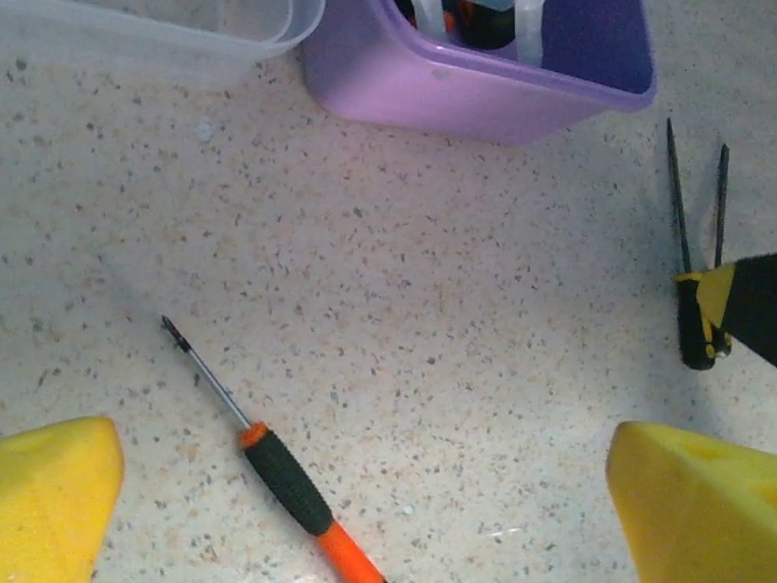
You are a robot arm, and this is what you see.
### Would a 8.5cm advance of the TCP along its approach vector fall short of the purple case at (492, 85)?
Yes.

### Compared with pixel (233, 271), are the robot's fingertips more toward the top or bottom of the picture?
Bottom.

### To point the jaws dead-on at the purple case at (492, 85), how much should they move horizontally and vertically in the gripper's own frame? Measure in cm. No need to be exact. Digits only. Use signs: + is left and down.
[-5, -4]

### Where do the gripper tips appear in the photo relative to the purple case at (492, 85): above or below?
Below.

